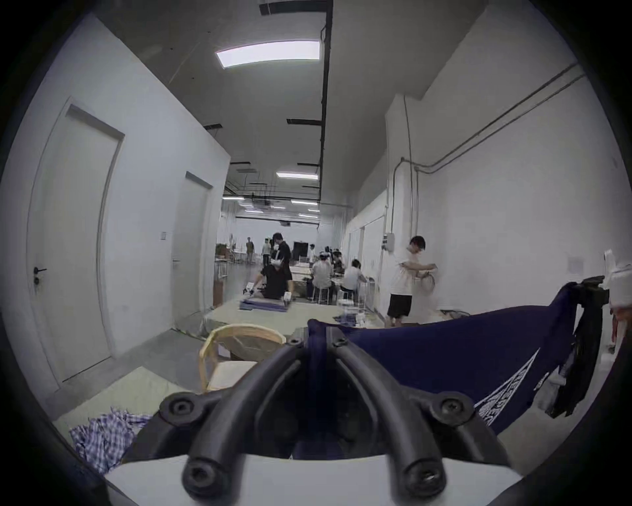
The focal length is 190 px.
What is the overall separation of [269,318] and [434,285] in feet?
9.304

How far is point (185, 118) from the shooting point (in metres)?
1.685

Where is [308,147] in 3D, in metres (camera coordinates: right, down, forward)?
(-0.258, -3.812, 6.013)

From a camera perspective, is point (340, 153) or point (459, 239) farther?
point (340, 153)

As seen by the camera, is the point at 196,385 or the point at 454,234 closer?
the point at 196,385

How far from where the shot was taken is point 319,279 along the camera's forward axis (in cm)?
460.4

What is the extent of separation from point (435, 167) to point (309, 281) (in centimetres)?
398.0

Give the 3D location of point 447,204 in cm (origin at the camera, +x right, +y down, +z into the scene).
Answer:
(228.3, -85.1, 267.3)

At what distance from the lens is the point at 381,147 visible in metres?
5.297

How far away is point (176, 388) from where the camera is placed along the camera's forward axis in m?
0.711

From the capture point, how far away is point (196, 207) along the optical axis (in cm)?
261.3

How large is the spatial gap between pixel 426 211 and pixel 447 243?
86.6 cm

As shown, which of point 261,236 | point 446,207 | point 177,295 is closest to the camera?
point 177,295

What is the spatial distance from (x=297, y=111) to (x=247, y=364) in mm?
5686

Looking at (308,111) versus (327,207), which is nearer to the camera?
(308,111)

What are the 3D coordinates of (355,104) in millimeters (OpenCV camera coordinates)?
(1015, -3857, 3796)

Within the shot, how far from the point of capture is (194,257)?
9.004ft

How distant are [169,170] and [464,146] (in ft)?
14.116

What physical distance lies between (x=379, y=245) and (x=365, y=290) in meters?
1.231

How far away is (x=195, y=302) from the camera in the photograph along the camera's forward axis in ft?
9.201

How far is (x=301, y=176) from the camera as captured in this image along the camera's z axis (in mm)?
5129

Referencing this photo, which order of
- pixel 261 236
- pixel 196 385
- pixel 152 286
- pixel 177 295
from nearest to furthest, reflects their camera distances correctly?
pixel 196 385 → pixel 152 286 → pixel 177 295 → pixel 261 236

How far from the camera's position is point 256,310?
223.8 cm
